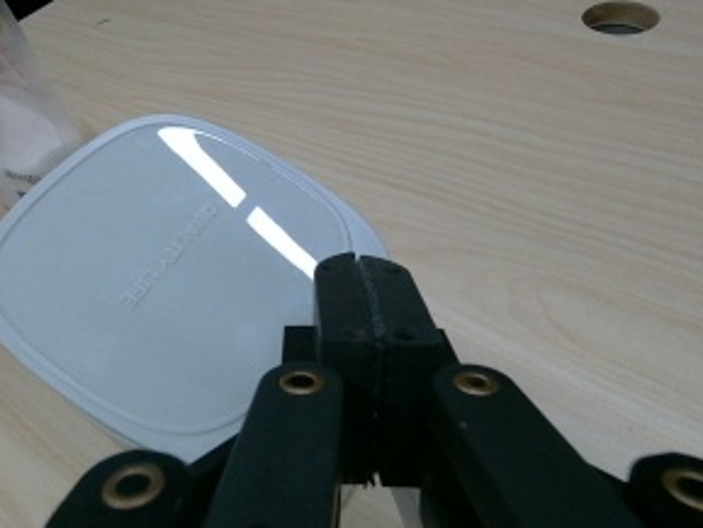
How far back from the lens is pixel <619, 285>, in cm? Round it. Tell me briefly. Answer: Pixel <619, 285> appears at a camera distance of 25 centimetres.
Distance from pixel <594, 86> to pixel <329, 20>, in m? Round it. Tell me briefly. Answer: The real-world distance between pixel <329, 20> and pixel <594, 86> is approximately 0.22 metres.
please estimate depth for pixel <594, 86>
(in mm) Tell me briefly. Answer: Pixel <594, 86> lies at roughly 346 millimetres from the camera.
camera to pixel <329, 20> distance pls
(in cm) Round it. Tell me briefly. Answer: Pixel <329, 20> has a depth from the camera of 44 centimetres.
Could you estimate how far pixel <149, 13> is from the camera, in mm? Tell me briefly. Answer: Seen from the camera, pixel <149, 13> lies at a depth of 500 millimetres.
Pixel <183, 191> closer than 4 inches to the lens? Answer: No
